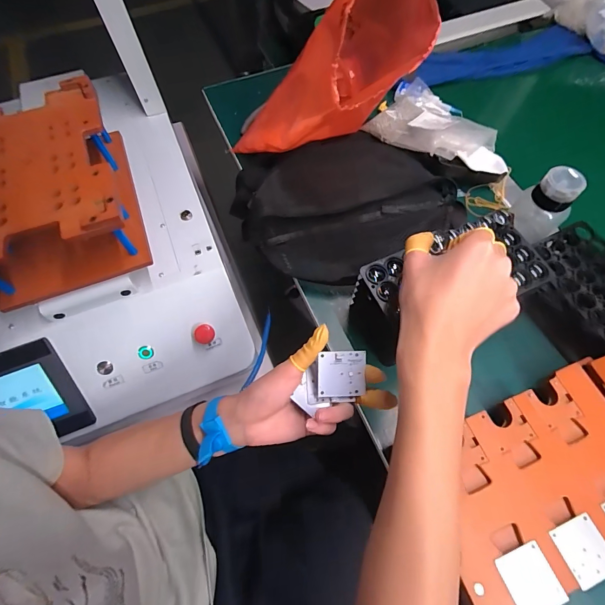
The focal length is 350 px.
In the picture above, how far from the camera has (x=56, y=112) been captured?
1.531ft

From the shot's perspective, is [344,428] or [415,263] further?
[344,428]

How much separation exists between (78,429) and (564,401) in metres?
0.636

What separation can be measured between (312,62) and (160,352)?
43.5 centimetres

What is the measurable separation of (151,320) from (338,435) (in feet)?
1.260

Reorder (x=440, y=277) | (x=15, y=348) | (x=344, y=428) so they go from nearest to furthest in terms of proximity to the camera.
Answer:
1. (x=440, y=277)
2. (x=15, y=348)
3. (x=344, y=428)

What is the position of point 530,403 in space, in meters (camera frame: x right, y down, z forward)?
(0.245, 0.109, 0.374)

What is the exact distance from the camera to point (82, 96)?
478 millimetres

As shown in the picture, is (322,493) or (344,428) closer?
(322,493)

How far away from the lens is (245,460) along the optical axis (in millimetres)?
510

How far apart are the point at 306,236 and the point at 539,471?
0.382m

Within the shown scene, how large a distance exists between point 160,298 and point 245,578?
1.263 ft

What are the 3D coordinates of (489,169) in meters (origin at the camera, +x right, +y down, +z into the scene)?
(0.284, -0.201, 0.526)

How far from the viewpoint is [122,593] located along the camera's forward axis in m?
0.329

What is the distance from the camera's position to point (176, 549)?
439 mm

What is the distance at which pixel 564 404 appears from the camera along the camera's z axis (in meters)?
0.375

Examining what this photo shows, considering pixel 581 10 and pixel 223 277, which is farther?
pixel 581 10

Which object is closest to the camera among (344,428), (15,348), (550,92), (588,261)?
(588,261)

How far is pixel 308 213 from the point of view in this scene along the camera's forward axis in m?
0.501

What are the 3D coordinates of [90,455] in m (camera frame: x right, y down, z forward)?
(-0.239, 0.173, 0.394)

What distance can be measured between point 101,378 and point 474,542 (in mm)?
505

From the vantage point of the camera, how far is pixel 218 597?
43.1 cm

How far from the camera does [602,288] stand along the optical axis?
1.332ft
